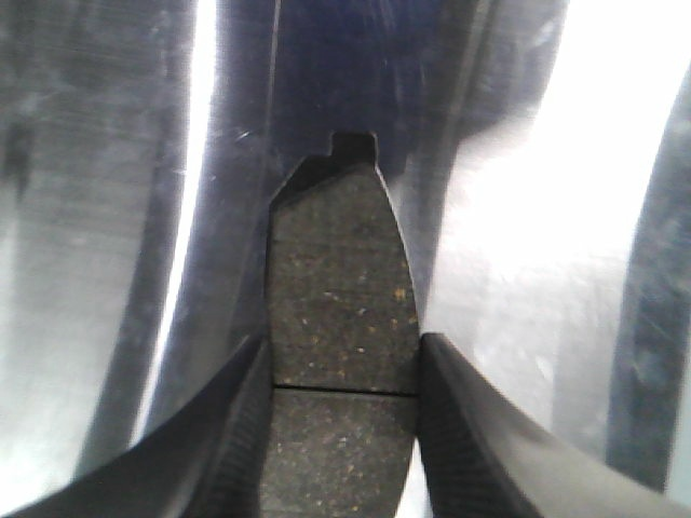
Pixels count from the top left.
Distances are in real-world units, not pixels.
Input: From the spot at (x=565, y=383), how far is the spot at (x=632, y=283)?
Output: roughly 4.7 centimetres
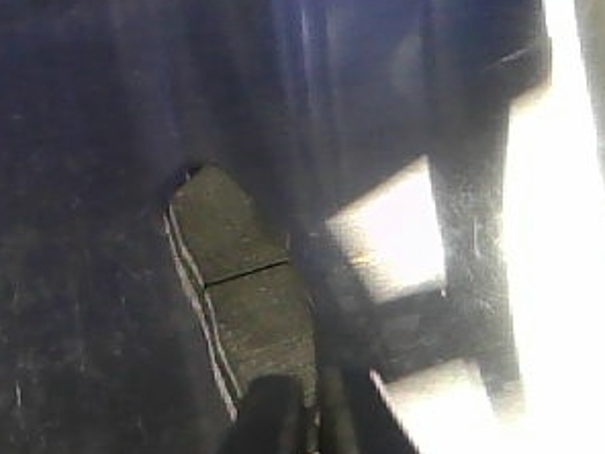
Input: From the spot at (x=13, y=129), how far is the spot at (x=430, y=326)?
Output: roughly 17.3 centimetres
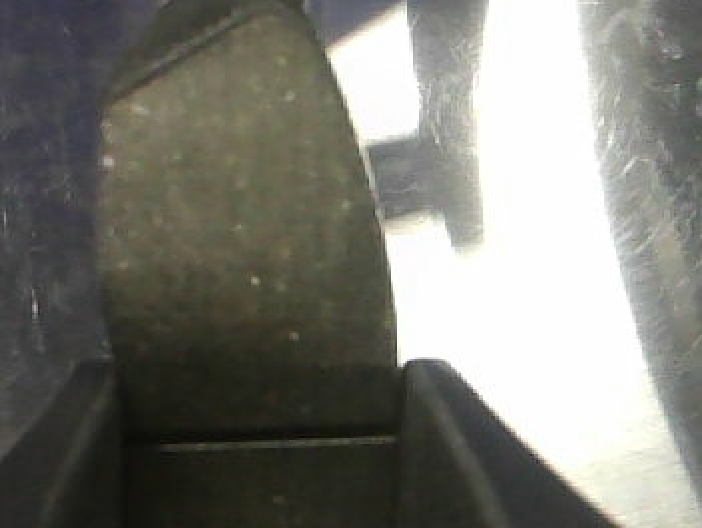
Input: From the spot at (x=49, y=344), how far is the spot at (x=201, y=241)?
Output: roughly 19.6 centimetres
